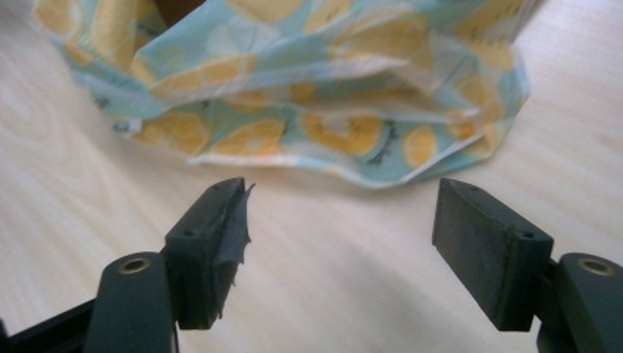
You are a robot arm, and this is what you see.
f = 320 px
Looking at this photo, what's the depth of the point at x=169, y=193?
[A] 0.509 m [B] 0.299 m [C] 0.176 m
[C]
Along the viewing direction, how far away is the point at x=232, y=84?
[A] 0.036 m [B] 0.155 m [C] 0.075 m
[B]
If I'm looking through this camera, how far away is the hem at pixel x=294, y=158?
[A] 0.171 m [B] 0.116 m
[A]
